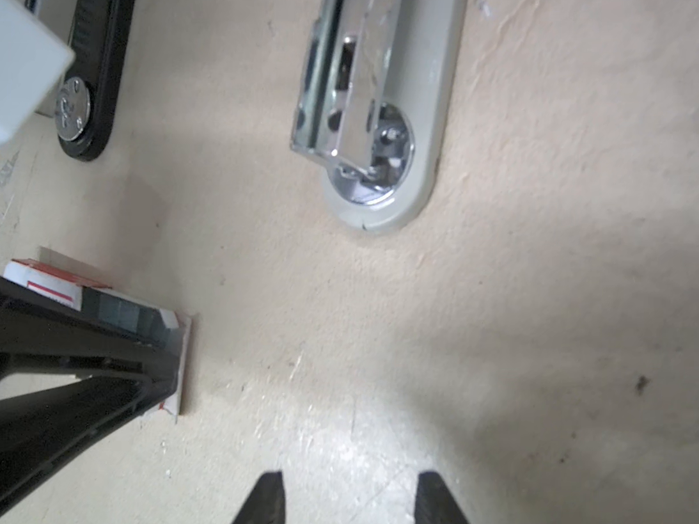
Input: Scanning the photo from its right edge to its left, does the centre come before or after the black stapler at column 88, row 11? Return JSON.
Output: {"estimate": "before"}
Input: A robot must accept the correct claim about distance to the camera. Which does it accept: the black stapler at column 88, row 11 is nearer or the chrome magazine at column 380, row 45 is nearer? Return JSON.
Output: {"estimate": "the chrome magazine is nearer"}
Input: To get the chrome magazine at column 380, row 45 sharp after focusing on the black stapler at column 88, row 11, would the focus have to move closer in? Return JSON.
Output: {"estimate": "yes"}
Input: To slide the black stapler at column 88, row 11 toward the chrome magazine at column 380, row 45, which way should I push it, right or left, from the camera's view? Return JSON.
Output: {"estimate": "right"}
